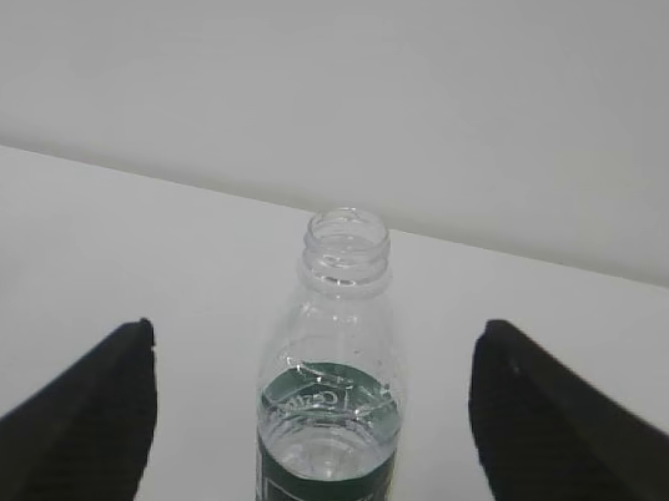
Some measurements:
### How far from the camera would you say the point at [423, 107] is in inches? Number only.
19.0

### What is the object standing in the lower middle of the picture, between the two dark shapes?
A clear plastic bottle

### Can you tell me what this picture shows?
A clear, uncapped bottle with a green label stands against a plain whitish background, with two dark, blurry gripper fingers on either side of it.

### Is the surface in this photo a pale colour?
Yes, it's whitish

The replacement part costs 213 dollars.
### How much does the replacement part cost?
213 dollars

